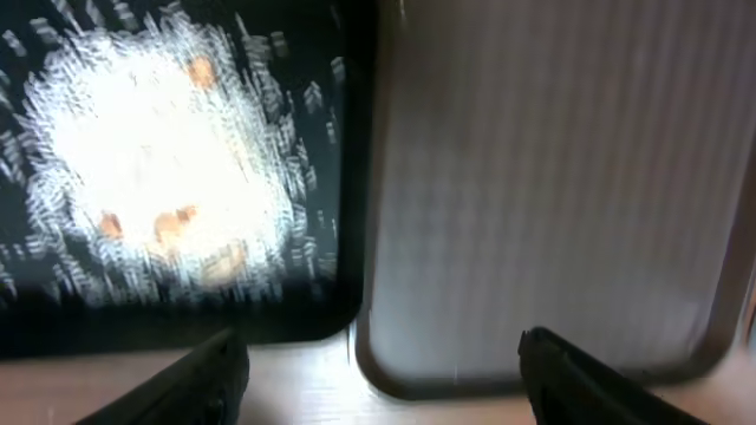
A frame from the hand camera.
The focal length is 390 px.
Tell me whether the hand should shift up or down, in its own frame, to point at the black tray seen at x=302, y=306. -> It's down in the gripper's frame.
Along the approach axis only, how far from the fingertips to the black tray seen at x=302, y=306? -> Something like 4.2 inches.
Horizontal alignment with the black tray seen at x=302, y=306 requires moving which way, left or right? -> That's left.
